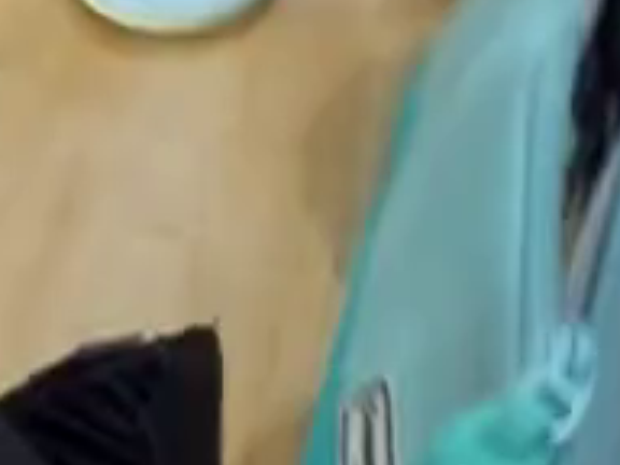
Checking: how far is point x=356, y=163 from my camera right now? 381 mm
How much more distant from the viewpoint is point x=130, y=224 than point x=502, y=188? 110 mm
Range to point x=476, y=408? 220 mm
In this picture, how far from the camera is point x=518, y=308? 229 mm
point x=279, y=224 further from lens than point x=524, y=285 yes
